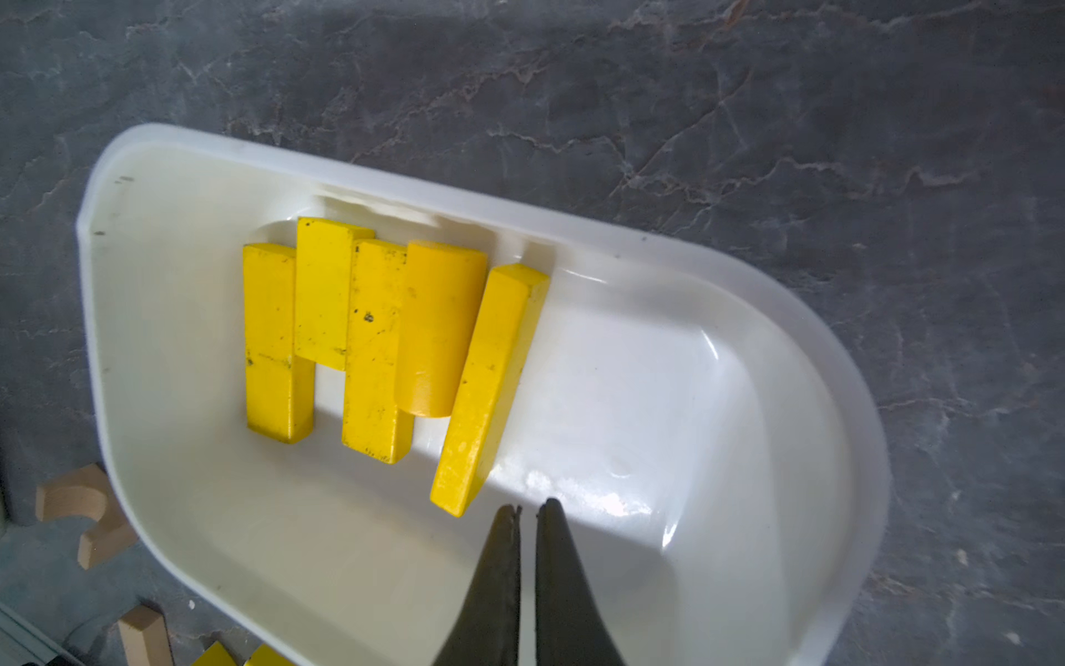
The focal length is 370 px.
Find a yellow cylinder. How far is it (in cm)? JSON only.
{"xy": [445, 269], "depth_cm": 13.0}
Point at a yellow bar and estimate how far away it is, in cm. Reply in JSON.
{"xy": [279, 376], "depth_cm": 18.1}
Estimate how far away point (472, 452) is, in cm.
13.9
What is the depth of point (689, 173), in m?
0.129
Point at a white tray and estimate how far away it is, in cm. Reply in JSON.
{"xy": [693, 422], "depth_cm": 13.9}
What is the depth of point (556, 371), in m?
0.154
